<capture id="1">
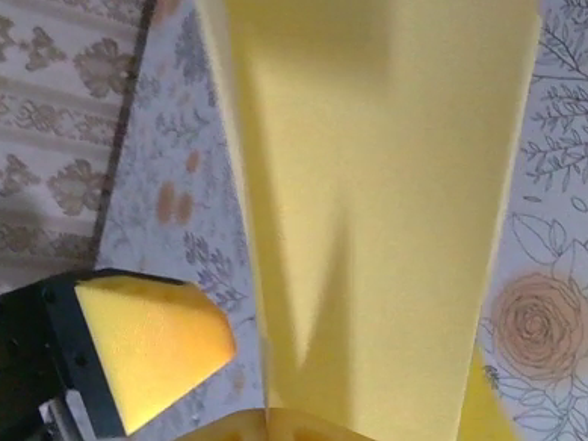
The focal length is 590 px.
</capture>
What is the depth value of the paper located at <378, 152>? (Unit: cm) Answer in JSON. {"value_cm": 11.0}
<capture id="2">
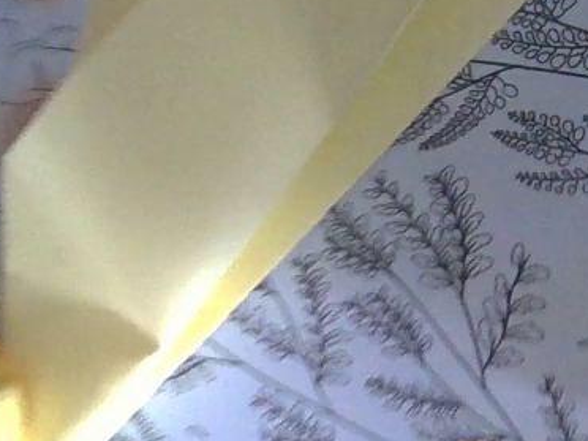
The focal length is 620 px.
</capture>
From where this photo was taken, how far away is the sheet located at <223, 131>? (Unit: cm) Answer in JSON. {"value_cm": 10.0}
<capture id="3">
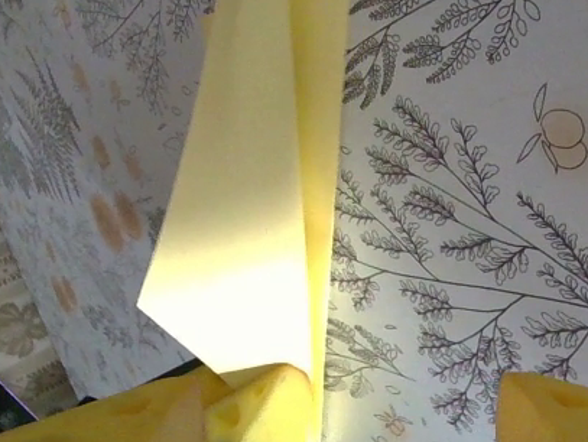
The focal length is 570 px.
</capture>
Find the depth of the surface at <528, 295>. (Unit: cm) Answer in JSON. {"value_cm": 13.8}
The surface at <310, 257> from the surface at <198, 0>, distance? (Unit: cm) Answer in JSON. {"value_cm": 9.9}
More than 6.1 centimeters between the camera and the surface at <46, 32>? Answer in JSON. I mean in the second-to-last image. {"value": true}
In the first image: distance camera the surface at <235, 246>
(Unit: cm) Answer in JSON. {"value_cm": 41.2}
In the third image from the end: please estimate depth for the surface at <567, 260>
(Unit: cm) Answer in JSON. {"value_cm": 22.0}
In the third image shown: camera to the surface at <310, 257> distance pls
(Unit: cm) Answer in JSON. {"value_cm": 19.4}
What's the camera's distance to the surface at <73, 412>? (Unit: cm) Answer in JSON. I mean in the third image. {"value_cm": 8.2}
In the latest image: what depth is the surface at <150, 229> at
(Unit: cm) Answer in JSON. {"value_cm": 31.4}
